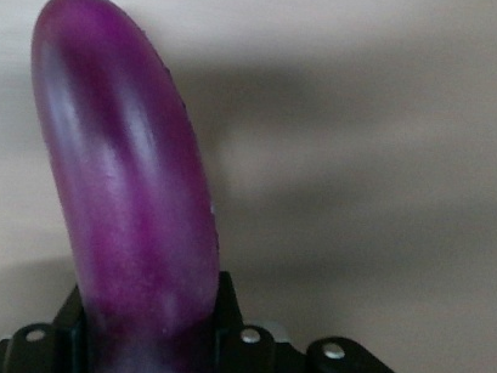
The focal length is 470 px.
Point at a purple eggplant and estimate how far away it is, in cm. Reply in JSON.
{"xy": [112, 113], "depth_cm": 11.5}
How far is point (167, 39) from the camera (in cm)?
15.6
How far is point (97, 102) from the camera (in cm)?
11.5
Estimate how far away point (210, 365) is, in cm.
12.8
